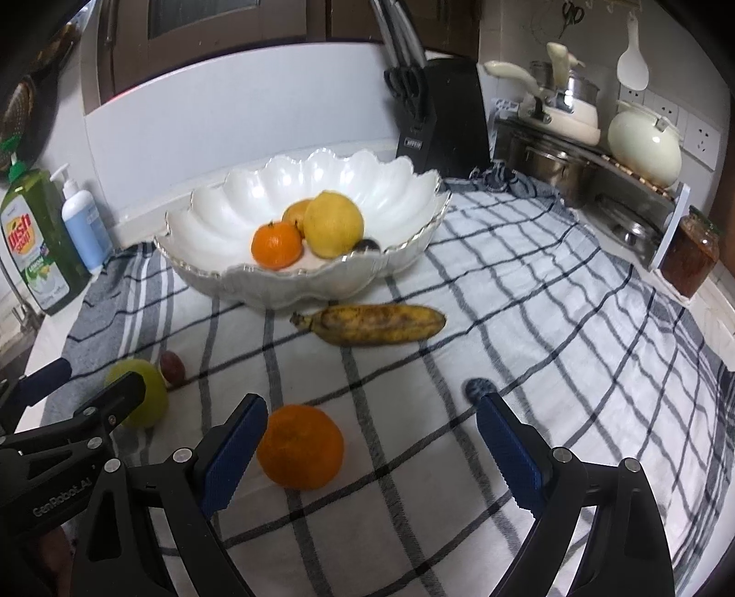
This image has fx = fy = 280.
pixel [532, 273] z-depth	26.2 cm
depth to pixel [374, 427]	15.8 cm
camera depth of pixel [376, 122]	41.4 cm
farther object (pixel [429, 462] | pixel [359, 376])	pixel [359, 376]
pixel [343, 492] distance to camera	13.1 cm
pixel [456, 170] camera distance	41.1 cm
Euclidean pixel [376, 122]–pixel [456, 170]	16.6 cm
